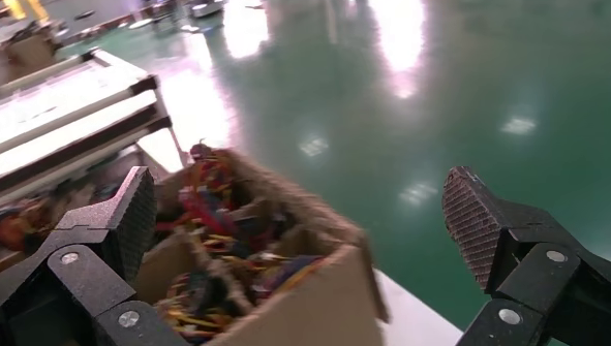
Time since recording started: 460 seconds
### From the camera's point of view, is the point at 104,120 or the point at 315,289 farther away?
The point at 104,120.

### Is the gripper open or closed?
The gripper is open.

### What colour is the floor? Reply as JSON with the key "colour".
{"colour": "green"}

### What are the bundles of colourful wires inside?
The colourful wires are inside a cardboard box.

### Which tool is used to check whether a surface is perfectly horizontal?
A spirit level

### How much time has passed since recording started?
460 seconds have passed since recording started.

